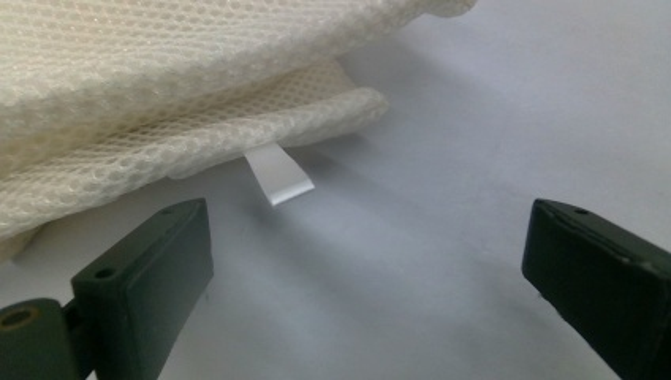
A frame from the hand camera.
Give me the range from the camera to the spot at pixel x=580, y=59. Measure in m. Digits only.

0.151

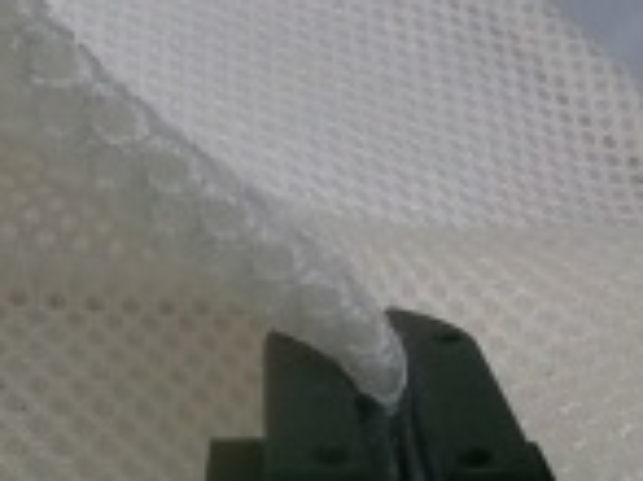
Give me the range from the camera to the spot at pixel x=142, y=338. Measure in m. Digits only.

0.134

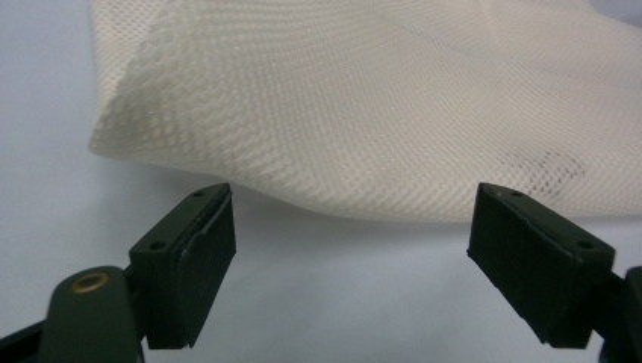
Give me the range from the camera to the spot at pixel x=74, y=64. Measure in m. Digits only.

0.184

